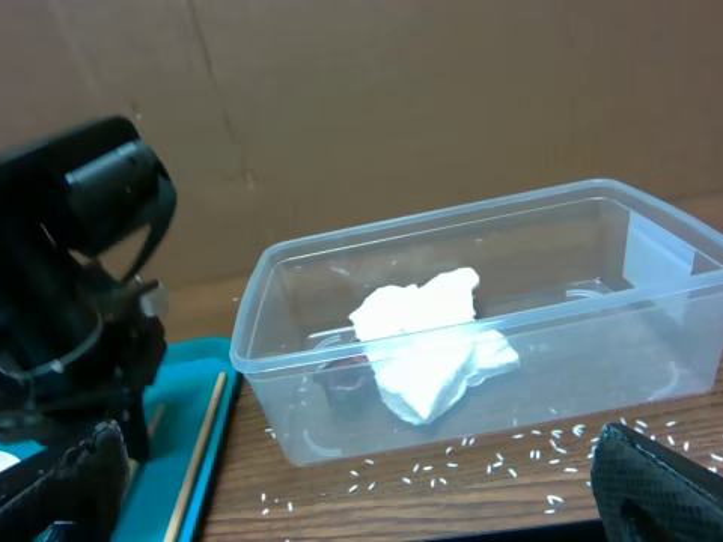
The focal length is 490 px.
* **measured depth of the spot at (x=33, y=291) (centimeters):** 25.2
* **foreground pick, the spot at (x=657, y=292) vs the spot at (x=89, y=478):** spot at (x=89, y=478)
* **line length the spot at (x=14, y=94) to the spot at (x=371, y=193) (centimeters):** 43.0
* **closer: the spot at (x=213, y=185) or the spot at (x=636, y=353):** spot at (x=636, y=353)
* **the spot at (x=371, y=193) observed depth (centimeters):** 60.7
